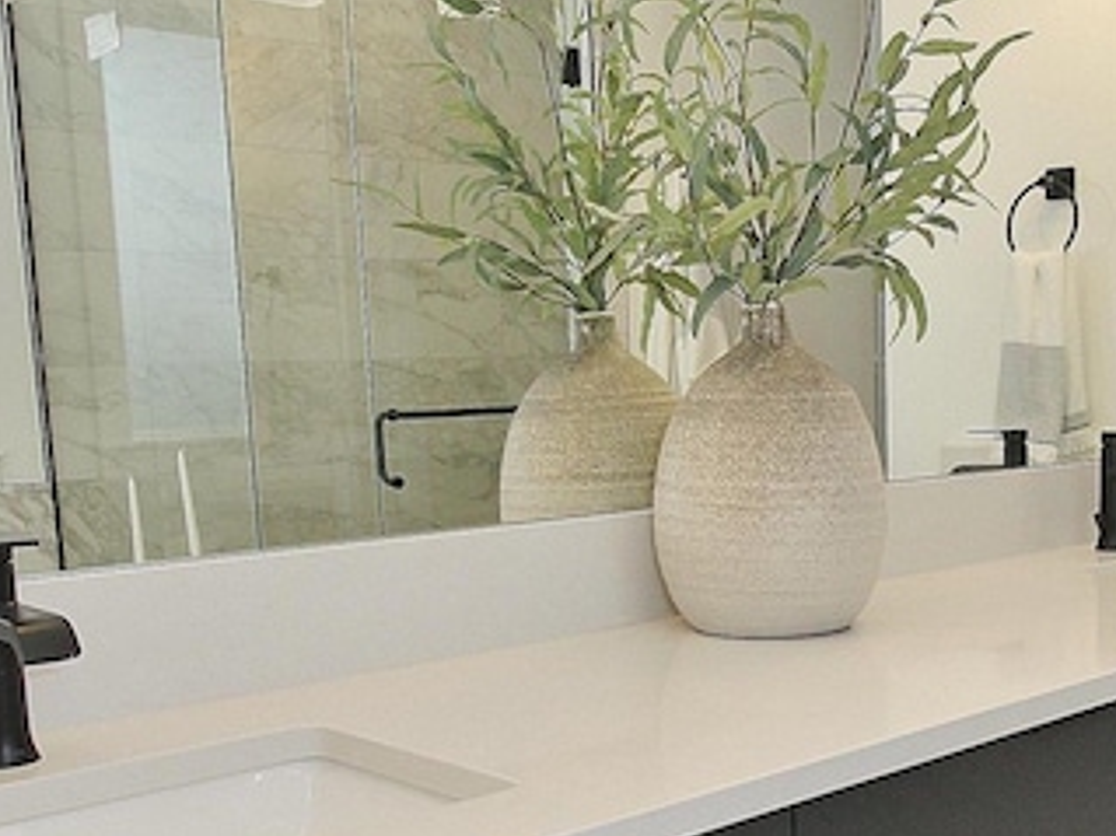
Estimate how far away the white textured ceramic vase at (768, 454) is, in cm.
161.7
